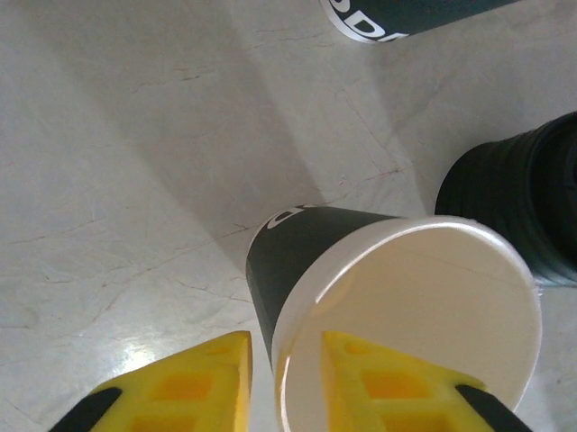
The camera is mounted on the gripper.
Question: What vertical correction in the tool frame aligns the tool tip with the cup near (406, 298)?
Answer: down: 2.6 centimetres

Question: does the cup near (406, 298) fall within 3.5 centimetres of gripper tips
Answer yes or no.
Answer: no

